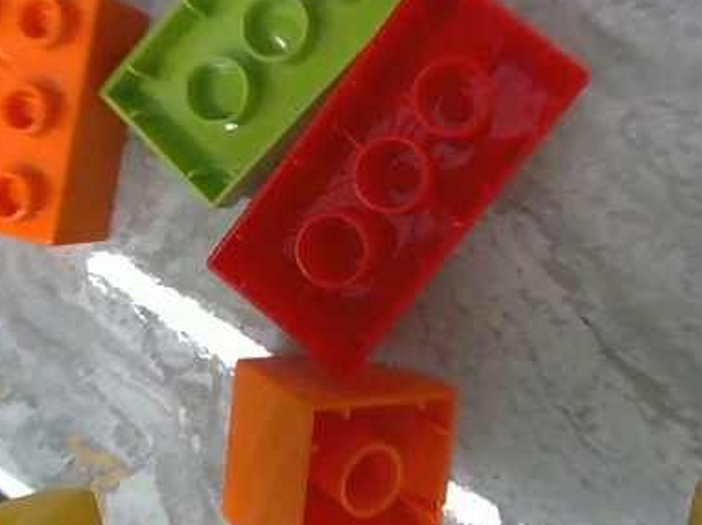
In standard image coordinates, is the x value of the orange oblong brick seen at (13, 105) less than half the image width?
Yes

To centre the orange oblong brick seen at (13, 105) in the photo, should the orange oblong brick seen at (13, 105) be slid left or right, as seen from the camera?
Right

A horizontal line sweeps down the photo from the top edge. Which of the upturned orange square brick seen at (339, 492) or the orange oblong brick seen at (13, 105) does it touch first?
The orange oblong brick

